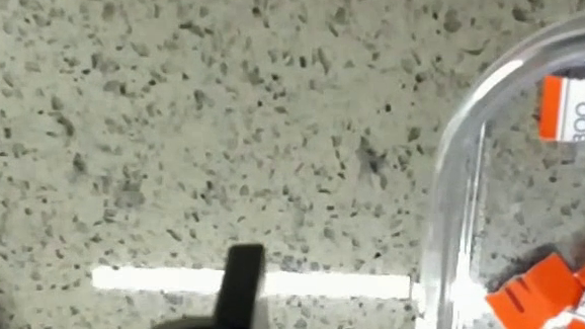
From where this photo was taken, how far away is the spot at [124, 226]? 25.2 centimeters.
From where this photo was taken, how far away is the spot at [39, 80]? 24.2 centimeters.
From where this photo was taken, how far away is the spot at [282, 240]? 24.5 centimeters.
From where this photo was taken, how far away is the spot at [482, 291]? 23.9 centimeters.
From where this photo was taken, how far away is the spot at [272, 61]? 22.8 centimeters.
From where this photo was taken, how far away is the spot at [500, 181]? 22.8 centimeters.
